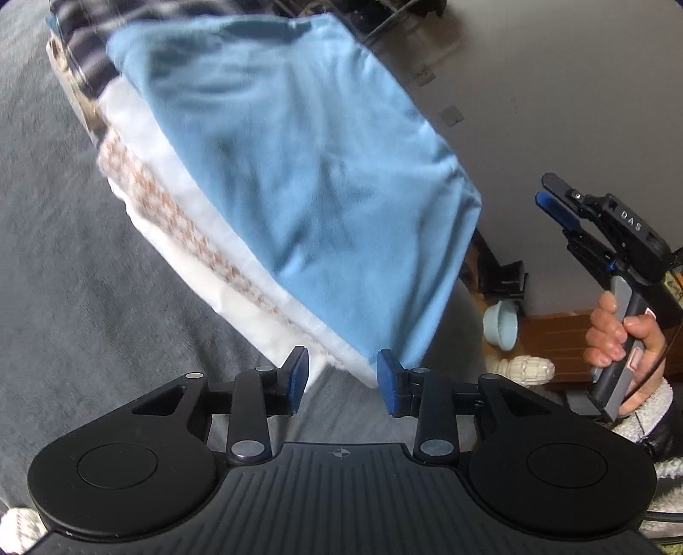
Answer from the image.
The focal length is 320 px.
Please compute the straight-line distance between the point at (454, 346) and the folded light-blue soft cloth garment at (307, 183). Answer: approximately 0.485 m
depth from camera for the folded light-blue soft cloth garment at (307, 183) Answer: approximately 0.159 m
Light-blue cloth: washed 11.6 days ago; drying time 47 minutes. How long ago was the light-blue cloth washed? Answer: 11.6 days ago
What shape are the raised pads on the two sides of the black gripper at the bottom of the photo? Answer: They are round, like flat discs.
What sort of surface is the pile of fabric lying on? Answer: A grey cloth-covered surface
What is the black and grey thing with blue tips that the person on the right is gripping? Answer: A hand-held gripper
